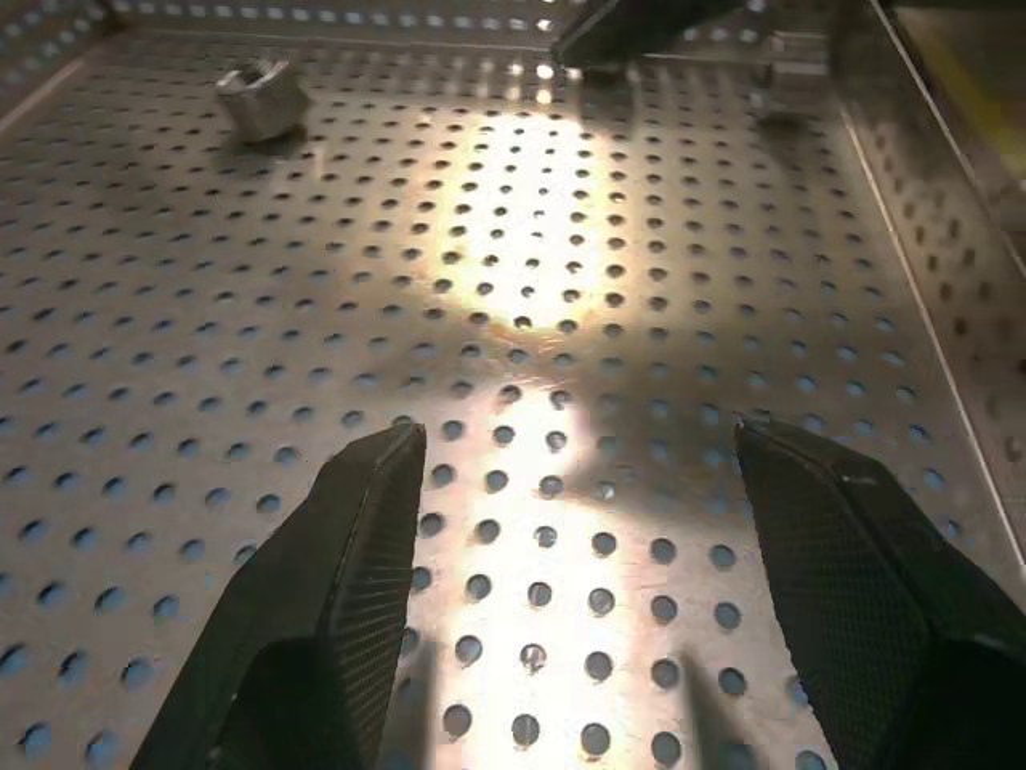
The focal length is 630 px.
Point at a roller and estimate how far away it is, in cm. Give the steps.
Position in the image: (262, 98)
Edge pixels: (250, 62), (277, 140)
Size in pixels = √((277 - 250)² + (140 - 62)²) = 83 px
Real size ≈ 3.5 cm
Depth = focal length × real size / size in pixels = 630 × 3.5 / 83 = 26.6 cm
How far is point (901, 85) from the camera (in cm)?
26.5
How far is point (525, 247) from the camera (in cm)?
23.7
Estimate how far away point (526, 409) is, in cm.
18.8
